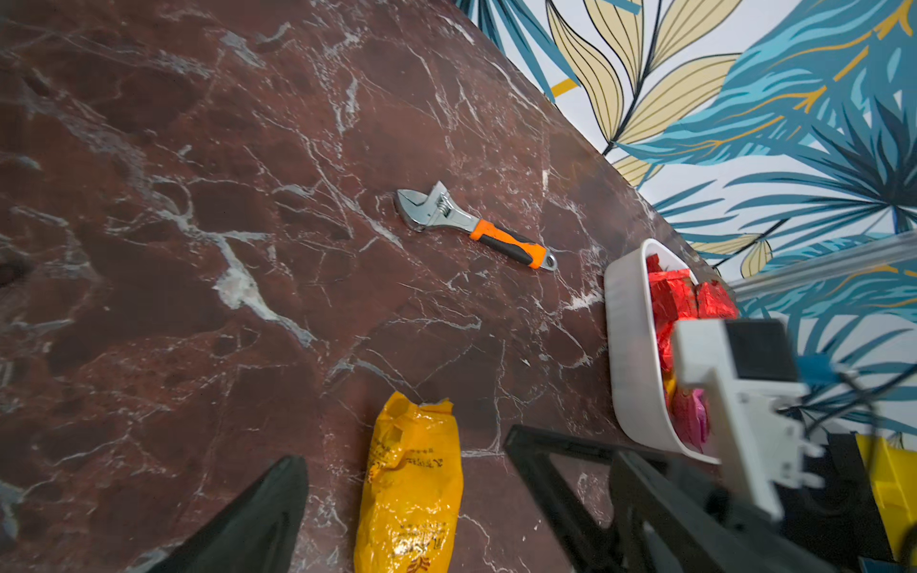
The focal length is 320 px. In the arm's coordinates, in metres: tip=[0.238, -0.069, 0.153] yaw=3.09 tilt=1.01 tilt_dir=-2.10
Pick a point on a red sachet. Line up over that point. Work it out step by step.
Red sachet: pixel (714, 303)
Spot straight below the gripper: (322, 443)
Offset right in the image ≈ 0.408 m
Offset up in the image ≈ 0.136 m
Image right, in the arm's axes = (cos(yaw), sin(yaw)) = (cos(3.09), sin(3.09)) = (-0.999, 0.052)
Image up, in the arm's axes = (-sin(yaw), cos(yaw)) = (-0.052, -0.999)
Move = offset right · image right + offset up · image up = 0.408 · (-0.999, 0.052) + 0.136 · (-0.052, -0.999) = (-0.415, -0.115) m
Target = tip + move = (0.238, -0.069) + (-0.415, -0.115) = (-0.177, -0.184) m
Distance to move = √((-0.415)² + (-0.115)²) = 0.431 m
Lined up already (within 0.02 m)? 0.431 ≥ 0.02, so no
